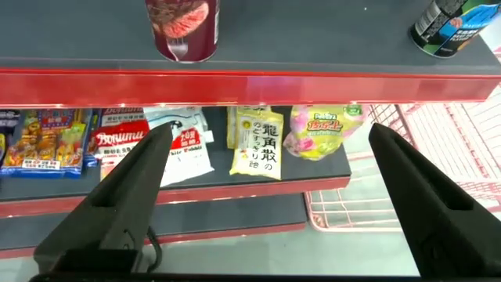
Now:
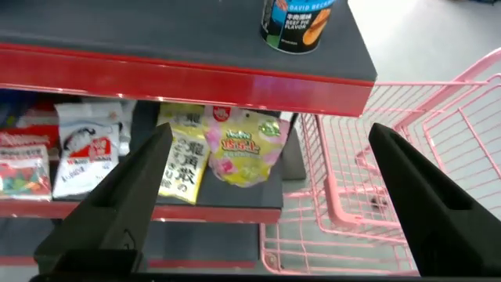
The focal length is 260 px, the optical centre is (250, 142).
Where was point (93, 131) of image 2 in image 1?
[180, 124]
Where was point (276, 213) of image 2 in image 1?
[346, 180]
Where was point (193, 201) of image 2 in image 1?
[279, 177]
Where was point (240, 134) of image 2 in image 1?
[327, 116]
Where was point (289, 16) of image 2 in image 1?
[458, 32]
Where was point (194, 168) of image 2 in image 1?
[274, 148]
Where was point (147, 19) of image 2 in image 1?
[328, 36]
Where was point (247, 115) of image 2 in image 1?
hidden
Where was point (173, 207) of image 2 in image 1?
[262, 184]
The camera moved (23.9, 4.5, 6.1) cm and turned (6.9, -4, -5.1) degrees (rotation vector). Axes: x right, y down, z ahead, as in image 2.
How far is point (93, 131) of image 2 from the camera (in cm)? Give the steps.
In image 1: (180, 124)
Lens distortion: small
Corrected for the turn = (180, 124) rotated by (-6.9, 4, 5.1) degrees = (200, 150)
Parallax in x = 200 - 93 = 107 px
Pixels from centre = 200 - 250 = -50 px
Depth = (focal length * move right - pixels from centre * move ahead) / parallax = (260 * 23.9 - (-50) * 6.1) / 107 = (6214 - (-305)) / 107 = 6519 / 107 = 60.9 cm
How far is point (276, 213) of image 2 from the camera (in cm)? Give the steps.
In image 1: (346, 180)
Lens distortion: small
Corrected for the turn = (346, 180) rotated by (-6.9, 4, 5.1) degrees = (365, 224)
Parallax in x = 365 - 276 = 89 px
Pixels from centre = 365 - 250 = 115 px
Depth = (focal length * move right - pixels from centre * move ahead) / parallax = (260 * 23.9 - 115 * 6.1) / 89 = (6214 - 701.5) / 89 = 5512.5 / 89 = 61.9 cm
